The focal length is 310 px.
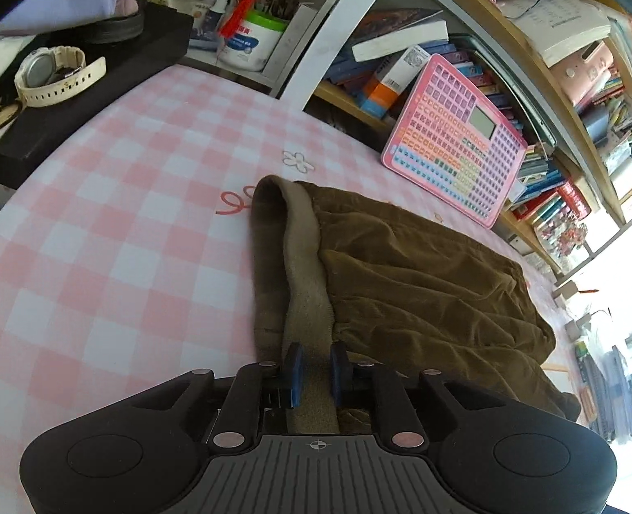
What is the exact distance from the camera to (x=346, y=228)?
233 millimetres

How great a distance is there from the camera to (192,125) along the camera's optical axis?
0.269m

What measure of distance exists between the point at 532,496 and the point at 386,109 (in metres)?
0.507

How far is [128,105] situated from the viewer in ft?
0.790

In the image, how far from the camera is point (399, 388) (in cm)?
8.2

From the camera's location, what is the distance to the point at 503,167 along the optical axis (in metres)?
0.505

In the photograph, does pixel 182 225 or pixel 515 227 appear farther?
pixel 515 227

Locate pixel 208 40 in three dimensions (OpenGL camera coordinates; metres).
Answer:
(-0.179, 0.363, -0.393)

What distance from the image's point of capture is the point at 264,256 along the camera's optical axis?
0.687 ft

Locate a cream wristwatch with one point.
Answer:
(52, 76)

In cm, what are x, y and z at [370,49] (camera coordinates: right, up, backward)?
(7.2, 28.2, -34.1)

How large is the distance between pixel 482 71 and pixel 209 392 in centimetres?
62.1

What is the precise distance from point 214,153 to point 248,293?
146 mm

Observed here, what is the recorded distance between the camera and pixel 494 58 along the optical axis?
1.231 ft

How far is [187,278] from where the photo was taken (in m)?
0.173

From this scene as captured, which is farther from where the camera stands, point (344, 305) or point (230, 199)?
point (230, 199)

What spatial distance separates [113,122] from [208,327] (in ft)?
0.706

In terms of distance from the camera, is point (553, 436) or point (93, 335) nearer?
point (553, 436)

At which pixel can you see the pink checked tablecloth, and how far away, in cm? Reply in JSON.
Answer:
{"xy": [113, 239], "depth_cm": 15.9}
